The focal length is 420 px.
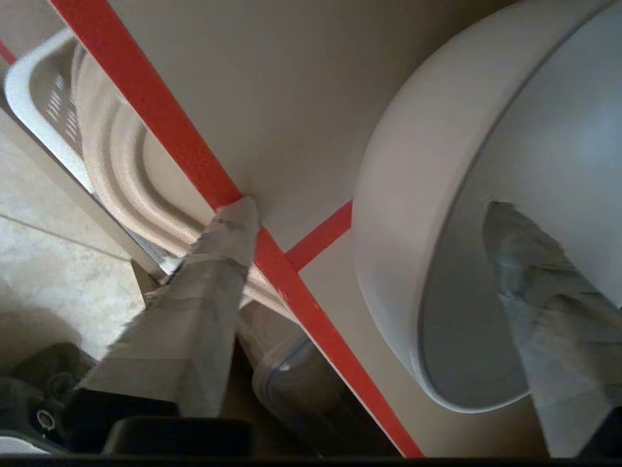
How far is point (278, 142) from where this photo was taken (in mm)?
145

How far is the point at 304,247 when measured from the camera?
6.42 inches

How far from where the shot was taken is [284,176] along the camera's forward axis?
0.15 m

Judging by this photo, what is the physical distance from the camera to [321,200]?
0.16m

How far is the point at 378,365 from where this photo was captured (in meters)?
0.20

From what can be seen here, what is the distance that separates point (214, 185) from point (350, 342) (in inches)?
3.70

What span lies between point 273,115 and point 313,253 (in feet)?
0.18

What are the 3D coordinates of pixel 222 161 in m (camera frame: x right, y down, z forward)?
(-0.029, -0.024, 0.138)

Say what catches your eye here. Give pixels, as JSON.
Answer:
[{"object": "bowl", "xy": [541, 149]}]

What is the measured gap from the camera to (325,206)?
0.530 ft

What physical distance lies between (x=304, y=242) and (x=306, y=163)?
3.1 centimetres

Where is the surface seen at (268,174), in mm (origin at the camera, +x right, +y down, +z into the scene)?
(-15, -21, 148)

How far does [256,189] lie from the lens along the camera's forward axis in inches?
5.84

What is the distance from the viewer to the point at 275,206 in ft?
0.50
